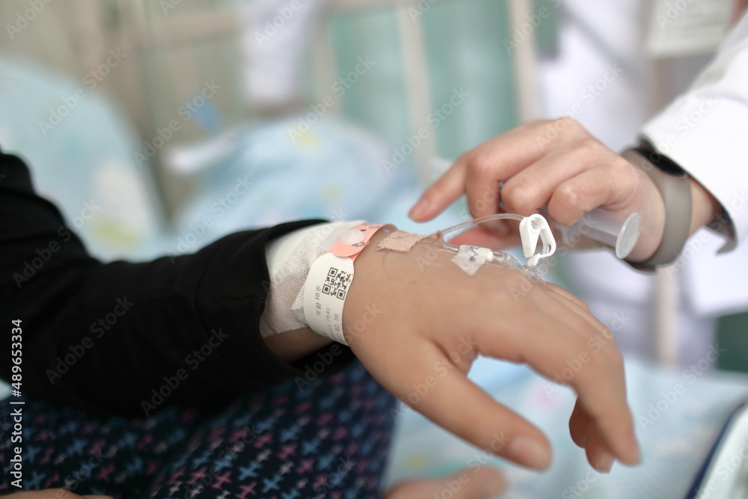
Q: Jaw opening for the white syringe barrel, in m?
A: Somewhere near 0.018 m.
